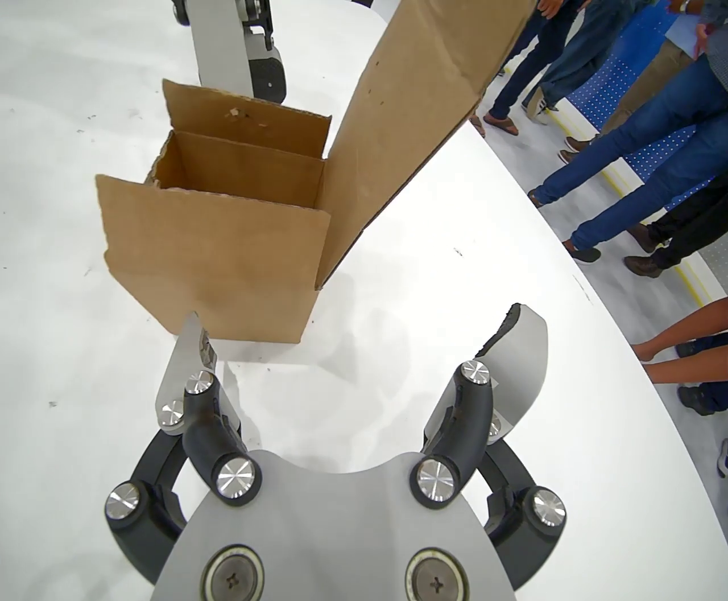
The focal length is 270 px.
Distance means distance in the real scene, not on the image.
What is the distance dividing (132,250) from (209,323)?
0.061 m

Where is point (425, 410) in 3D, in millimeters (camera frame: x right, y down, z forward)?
(49, 78, 184)

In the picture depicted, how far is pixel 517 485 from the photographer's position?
7.2cm

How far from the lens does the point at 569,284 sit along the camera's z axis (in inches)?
10.96

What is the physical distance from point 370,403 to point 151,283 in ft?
0.447

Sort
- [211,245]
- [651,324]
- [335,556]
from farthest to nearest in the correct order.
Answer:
1. [651,324]
2. [211,245]
3. [335,556]

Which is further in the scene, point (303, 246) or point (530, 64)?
point (530, 64)

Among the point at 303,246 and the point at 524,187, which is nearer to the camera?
the point at 303,246

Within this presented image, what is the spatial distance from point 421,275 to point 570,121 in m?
2.916

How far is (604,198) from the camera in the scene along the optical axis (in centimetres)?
177.5

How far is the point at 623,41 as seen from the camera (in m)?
1.665

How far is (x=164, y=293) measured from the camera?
0.122m

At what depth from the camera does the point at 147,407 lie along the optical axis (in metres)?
0.147

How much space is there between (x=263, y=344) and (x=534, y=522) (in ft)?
0.508

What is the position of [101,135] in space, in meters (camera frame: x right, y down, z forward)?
(-0.208, -0.132, 0.217)

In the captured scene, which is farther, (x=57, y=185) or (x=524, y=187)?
(x=524, y=187)

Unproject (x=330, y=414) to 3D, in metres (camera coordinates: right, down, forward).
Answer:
(-0.013, 0.073, 0.168)

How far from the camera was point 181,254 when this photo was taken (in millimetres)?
102

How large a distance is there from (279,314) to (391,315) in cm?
9.5

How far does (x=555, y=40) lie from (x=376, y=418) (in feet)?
6.909

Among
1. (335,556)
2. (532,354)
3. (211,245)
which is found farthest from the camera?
(211,245)

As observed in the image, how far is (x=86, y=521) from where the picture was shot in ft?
0.390

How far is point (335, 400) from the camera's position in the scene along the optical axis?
0.172 meters
